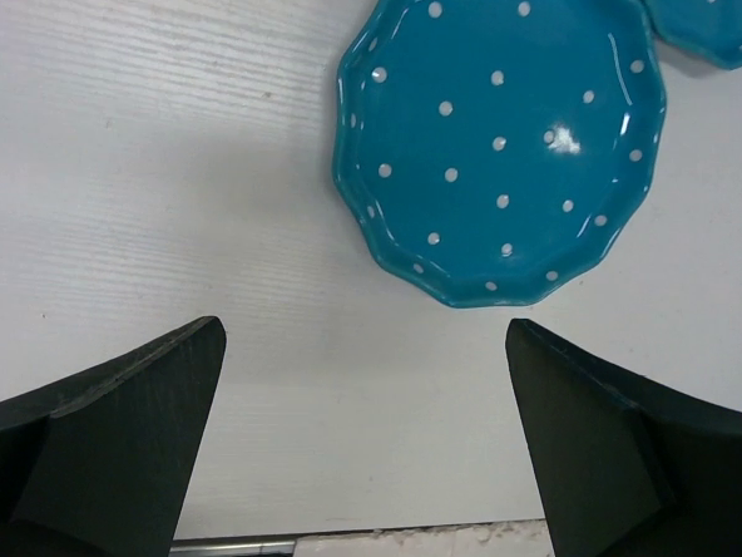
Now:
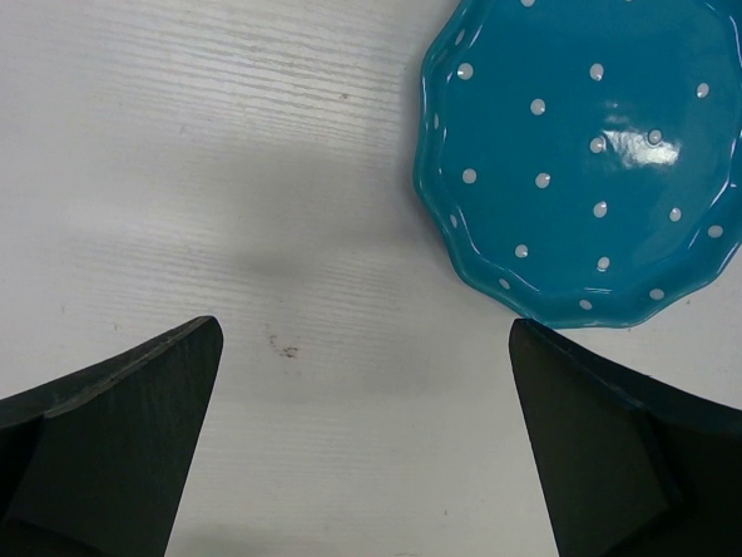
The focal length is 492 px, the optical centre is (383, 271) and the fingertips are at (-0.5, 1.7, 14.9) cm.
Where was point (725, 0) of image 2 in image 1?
[603, 20]
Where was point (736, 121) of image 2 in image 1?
[616, 124]
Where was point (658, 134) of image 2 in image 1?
[551, 135]
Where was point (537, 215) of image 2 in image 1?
[446, 206]
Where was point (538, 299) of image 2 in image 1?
[449, 281]
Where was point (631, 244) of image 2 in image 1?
[530, 231]
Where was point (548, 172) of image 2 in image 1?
[456, 167]
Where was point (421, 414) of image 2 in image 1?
[345, 390]
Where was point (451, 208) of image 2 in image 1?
[368, 200]
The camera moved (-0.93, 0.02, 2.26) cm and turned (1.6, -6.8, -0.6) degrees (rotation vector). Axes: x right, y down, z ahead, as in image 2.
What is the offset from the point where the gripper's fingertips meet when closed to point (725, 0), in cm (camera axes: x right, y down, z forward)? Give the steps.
Match in image 1: (603, 20)
Lens distortion: small
Without the rotation = (603, 20) rotated by (-1.6, 6.8, 0.6) degrees = (676, 25)
Parallax in x = 676 - 725 = -49 px
Pixels from centre = 676 - 383 = 293 px
Depth = (focal length · move right - pixels from centre · move ahead) / parallax = (492 · (-0.93) - 293 · 2.26) / (-49) = (-457.56 - 662.18) / (-49) = -1119.74 / (-49) = 22.9 cm
Right of the camera ≈ 16.2 cm
Down from the camera ≈ -12.8 cm
Offset = (right, down, depth) - fingertips = (16.2, -12.8, 22.9) - (-0.5, 1.7, 14.9) = (16.7, -14.5, 8.0) cm
Between the fingers? no
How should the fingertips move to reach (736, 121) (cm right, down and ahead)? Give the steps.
Match in image 1: (616, 124)
Lens distortion: small
Without the rotation = (616, 124) rotated by (-1.6, 6.8, 0.6) degrees = (691, 132)
Parallax in x = 691 - 736 = -45 px
Pixels from centre = 691 - 383 = 308 px
Depth = (focal length · move right - pixels from centre · move ahead) / parallax = (492 · (-0.93) - 308 · 2.26) / (-45) = (-457.56 - 696.08) / (-45) = -1153.64 / (-45) = 25.6 cm
Right of the camera ≈ 18.7 cm
Down from the camera ≈ -8.0 cm
Offset = (right, down, depth) - fingertips = (18.7, -8.0, 25.6) - (-0.5, 1.7, 14.9) = (19.2, -9.7, 10.7) cm
Between the fingers? no
